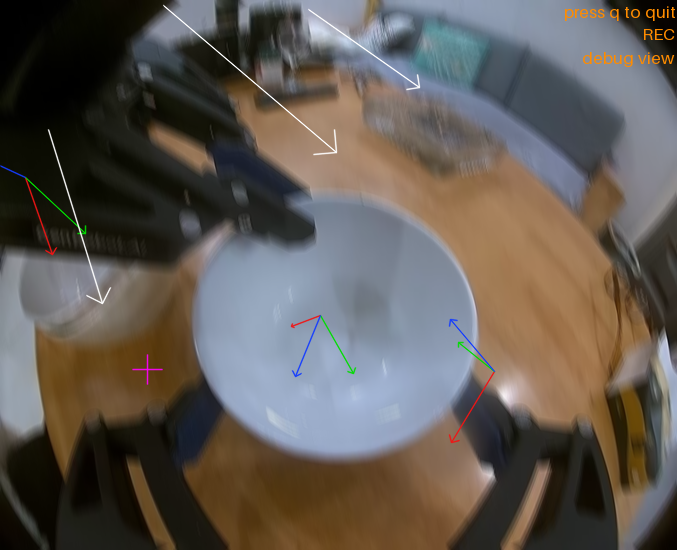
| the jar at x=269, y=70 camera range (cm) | 31.8 |
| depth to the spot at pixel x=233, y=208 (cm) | 8.0 |
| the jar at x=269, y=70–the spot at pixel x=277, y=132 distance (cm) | 18.7 |
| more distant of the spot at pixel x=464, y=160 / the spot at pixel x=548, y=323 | spot at pixel x=464, y=160 |
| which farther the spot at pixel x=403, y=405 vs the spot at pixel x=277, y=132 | spot at pixel x=277, y=132 |
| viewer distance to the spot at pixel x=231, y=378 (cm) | 9.3 |
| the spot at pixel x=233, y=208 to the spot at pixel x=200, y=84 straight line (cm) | 7.6 |
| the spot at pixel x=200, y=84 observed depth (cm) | 8.2 |
